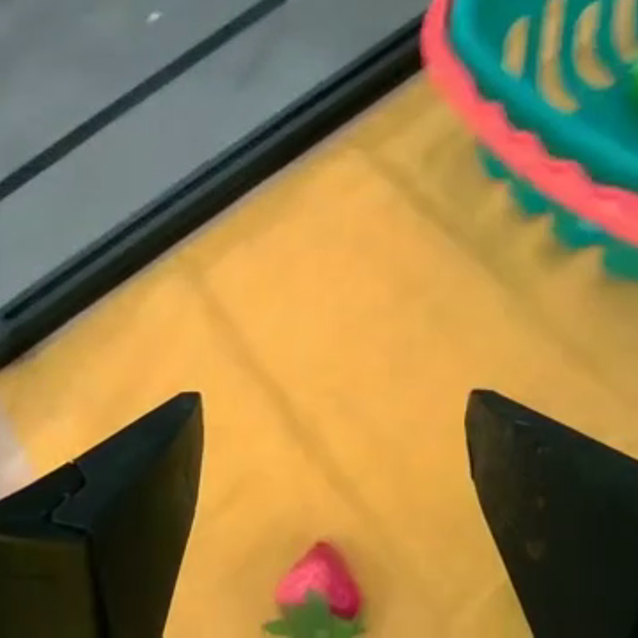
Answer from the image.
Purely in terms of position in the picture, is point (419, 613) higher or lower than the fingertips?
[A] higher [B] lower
[B] lower
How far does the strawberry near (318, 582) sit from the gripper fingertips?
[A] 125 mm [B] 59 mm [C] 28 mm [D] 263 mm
[A] 125 mm
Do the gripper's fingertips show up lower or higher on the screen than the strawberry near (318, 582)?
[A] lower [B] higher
[B] higher
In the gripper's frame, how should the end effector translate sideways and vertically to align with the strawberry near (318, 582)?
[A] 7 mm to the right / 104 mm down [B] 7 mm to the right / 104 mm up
[A] 7 mm to the right / 104 mm down
